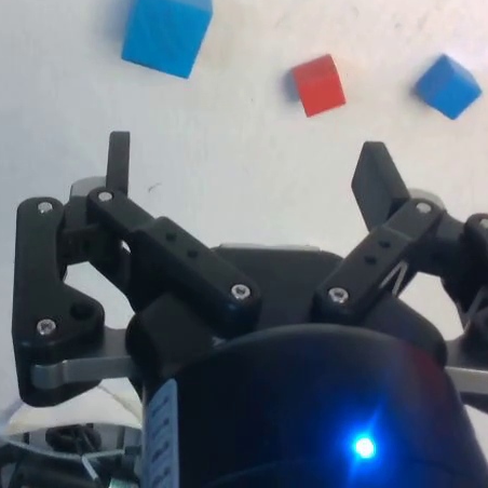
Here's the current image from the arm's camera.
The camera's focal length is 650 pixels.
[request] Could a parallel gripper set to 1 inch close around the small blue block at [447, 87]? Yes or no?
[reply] no
